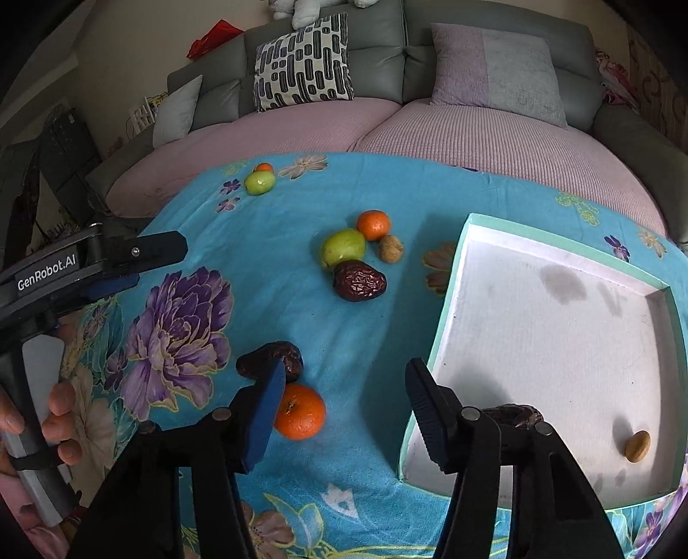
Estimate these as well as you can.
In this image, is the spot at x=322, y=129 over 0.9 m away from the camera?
No.
